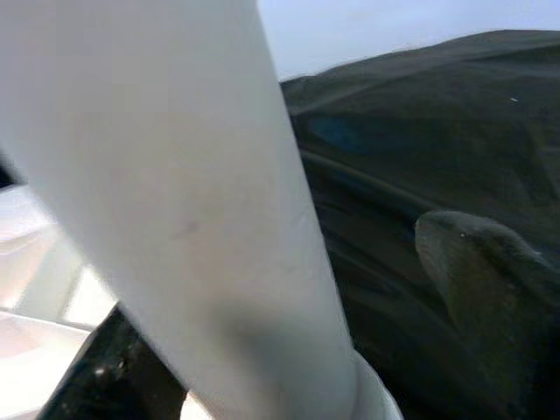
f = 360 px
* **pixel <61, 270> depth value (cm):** 23
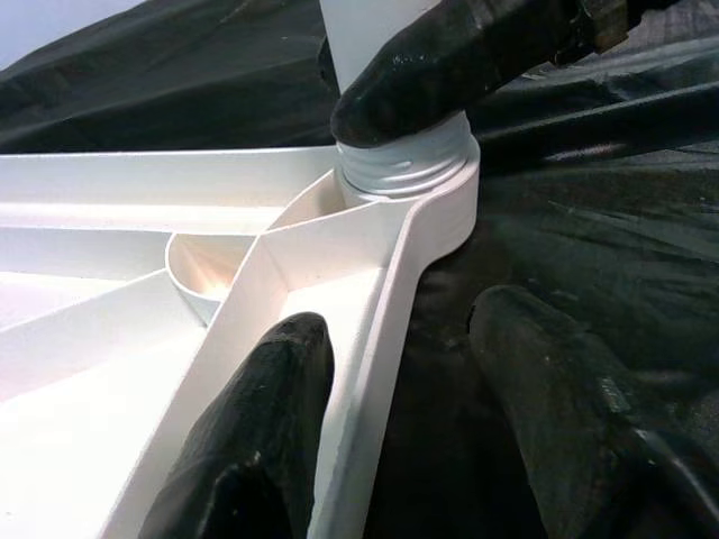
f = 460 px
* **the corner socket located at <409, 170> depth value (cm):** 15
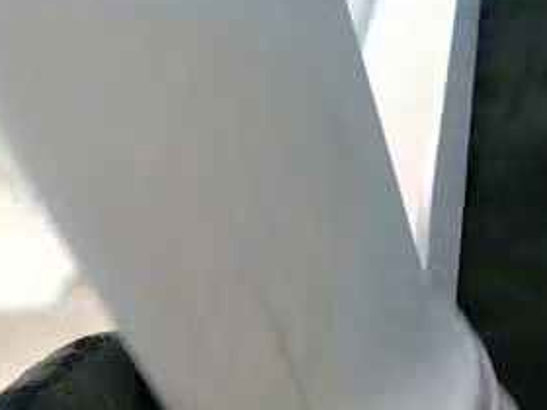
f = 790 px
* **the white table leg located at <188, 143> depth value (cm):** 7
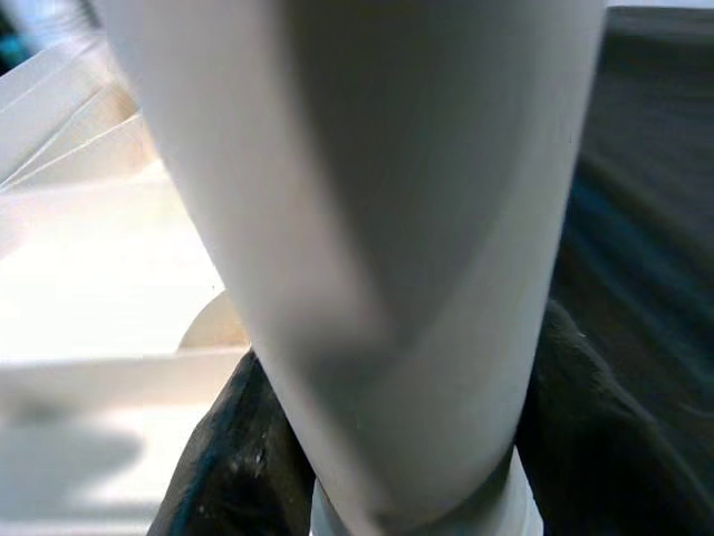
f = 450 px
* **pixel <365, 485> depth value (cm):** 6
